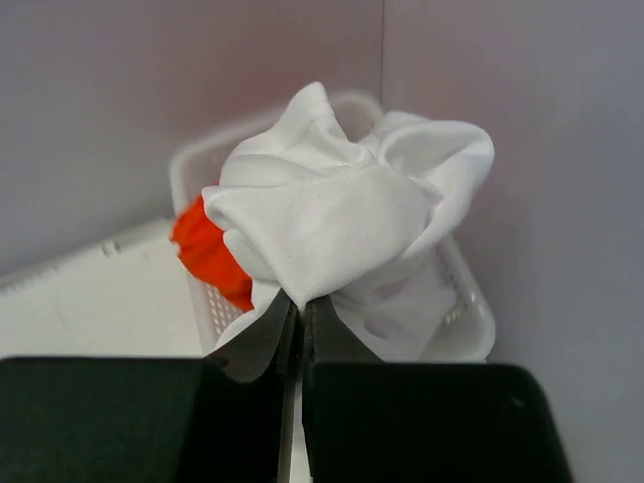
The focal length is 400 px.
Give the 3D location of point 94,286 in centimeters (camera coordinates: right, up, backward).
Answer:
(-30.6, -5.2, -52.3)

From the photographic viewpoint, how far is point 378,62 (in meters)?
0.470

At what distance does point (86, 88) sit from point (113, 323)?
28.3 centimetres

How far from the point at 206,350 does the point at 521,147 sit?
1.034 ft

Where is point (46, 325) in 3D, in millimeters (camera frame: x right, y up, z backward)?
(-360, -102, -509)

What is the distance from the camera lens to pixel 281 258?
12.5cm

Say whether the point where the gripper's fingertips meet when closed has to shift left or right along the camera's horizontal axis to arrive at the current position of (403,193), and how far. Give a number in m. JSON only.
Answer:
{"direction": "right", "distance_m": 0.036}

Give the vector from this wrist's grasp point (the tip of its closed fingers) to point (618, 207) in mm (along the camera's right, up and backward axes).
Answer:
(166, 38, -60)

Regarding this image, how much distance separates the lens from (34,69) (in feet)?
1.118

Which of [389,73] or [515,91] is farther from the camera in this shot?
[389,73]

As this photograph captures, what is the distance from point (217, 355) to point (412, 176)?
108 mm

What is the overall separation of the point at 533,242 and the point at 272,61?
0.312 metres

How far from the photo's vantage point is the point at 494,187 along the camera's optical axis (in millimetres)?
325

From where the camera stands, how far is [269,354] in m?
0.080

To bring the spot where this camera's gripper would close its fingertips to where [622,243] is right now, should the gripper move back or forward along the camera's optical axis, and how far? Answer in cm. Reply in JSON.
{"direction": "forward", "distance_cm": 6.6}

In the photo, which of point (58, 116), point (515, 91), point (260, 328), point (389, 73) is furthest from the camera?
point (389, 73)

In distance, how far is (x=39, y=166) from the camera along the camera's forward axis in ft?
1.409

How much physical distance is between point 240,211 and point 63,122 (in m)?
0.368

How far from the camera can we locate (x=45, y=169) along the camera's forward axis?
1.430 ft

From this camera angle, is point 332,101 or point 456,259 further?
point 332,101

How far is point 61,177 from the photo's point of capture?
0.453 meters

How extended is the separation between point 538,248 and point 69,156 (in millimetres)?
474

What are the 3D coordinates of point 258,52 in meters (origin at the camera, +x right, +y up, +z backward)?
(-0.066, 0.200, -0.402)

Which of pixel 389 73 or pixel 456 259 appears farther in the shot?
pixel 389 73

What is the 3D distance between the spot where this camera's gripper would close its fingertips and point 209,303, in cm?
26.8

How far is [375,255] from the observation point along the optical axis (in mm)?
129

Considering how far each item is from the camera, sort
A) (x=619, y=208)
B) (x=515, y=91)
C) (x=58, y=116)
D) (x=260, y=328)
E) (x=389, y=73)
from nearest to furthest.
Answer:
1. (x=260, y=328)
2. (x=619, y=208)
3. (x=515, y=91)
4. (x=58, y=116)
5. (x=389, y=73)
